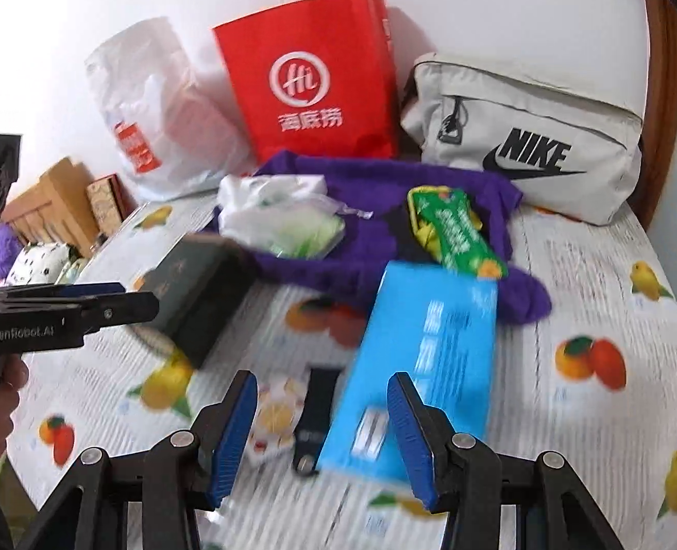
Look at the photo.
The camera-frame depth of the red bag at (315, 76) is 0.373 m.
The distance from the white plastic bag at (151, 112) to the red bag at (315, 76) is 0.245 m.
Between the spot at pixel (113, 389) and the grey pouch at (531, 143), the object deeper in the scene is the grey pouch at (531, 143).
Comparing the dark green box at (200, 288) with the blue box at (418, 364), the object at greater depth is the dark green box.
